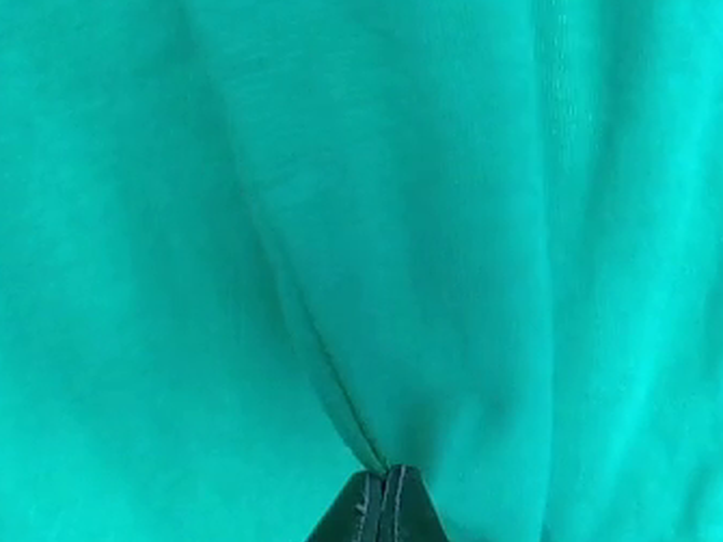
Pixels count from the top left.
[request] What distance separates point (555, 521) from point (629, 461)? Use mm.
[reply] The distance is about 24 millimeters.
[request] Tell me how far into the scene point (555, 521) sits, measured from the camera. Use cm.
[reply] Its depth is about 20.1 centimeters.
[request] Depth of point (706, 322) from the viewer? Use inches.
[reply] Looks like 7.1 inches.
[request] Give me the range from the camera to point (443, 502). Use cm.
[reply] I'd estimate 18.6 centimeters.
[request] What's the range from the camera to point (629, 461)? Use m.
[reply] About 0.194 meters.
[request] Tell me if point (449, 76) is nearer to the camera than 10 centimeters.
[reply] No
